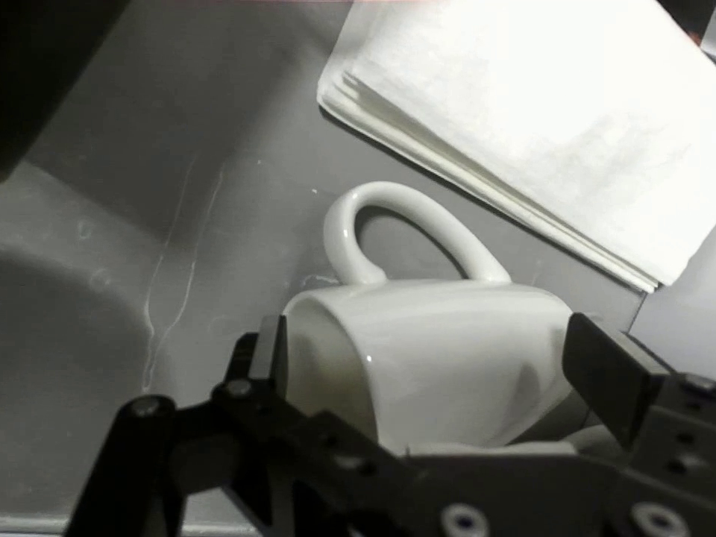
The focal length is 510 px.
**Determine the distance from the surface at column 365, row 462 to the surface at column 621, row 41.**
It's about 192 mm.

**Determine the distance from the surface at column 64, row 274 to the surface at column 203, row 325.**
It's about 49 mm.

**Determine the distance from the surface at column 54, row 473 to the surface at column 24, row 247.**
It's about 82 mm.

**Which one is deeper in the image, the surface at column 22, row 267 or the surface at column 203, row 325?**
The surface at column 203, row 325 lies farther out.

